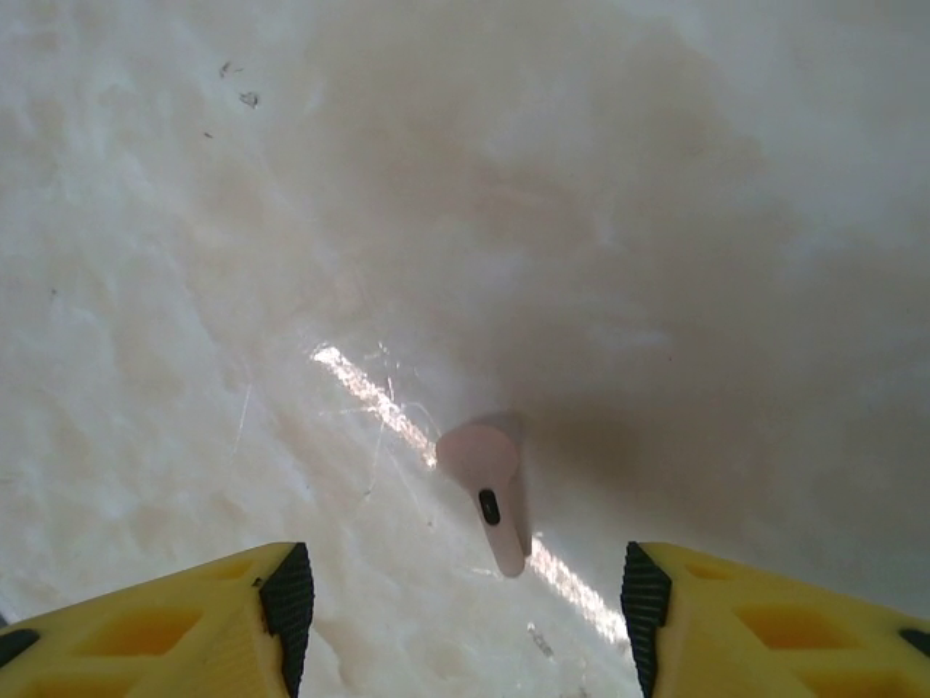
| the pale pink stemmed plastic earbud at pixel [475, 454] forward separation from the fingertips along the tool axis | 31 millimeters |
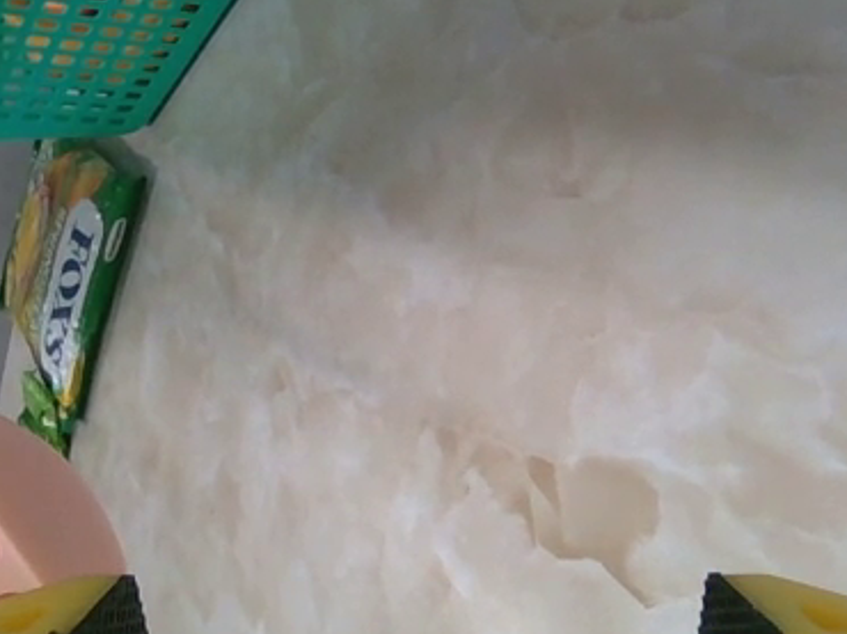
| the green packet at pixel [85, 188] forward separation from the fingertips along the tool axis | 364 millimeters |
